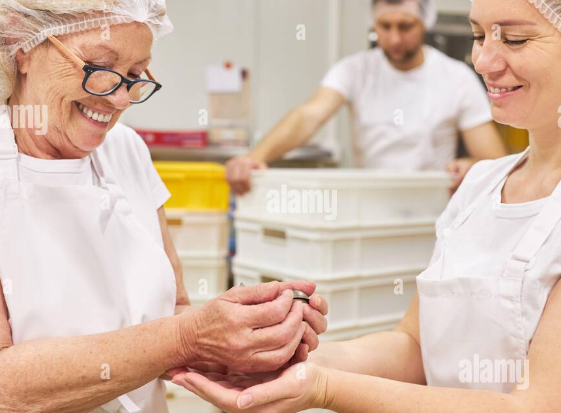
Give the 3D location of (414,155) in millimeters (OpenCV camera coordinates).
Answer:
(528, -200, 2694)

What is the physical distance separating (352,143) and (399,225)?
1.12 m

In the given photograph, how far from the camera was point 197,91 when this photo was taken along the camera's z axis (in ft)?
7.64

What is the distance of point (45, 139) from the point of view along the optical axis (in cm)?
115

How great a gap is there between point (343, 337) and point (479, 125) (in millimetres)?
971

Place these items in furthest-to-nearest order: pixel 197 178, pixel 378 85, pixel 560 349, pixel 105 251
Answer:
pixel 378 85 → pixel 197 178 → pixel 105 251 → pixel 560 349

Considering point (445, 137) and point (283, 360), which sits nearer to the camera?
point (283, 360)

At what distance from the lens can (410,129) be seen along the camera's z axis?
8.65 ft

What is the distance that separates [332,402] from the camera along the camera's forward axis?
1108mm

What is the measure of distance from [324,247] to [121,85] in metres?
0.89

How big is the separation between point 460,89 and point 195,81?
954 millimetres

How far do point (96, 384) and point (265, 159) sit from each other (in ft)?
4.97

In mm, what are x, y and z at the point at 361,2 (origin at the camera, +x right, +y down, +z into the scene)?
(438, -1098, 3731)

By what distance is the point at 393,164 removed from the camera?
2.75 m

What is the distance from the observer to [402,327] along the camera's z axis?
140 cm

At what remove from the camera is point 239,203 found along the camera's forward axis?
7.07 feet

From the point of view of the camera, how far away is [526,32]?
1.07m

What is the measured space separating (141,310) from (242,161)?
1.03m

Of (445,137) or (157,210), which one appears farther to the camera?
(445,137)

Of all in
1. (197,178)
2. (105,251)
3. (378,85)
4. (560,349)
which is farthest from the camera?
(378,85)

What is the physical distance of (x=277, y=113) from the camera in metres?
3.53

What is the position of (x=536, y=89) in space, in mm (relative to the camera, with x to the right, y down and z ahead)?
(409, -187, 1087)

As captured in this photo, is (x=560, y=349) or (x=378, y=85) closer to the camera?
(x=560, y=349)
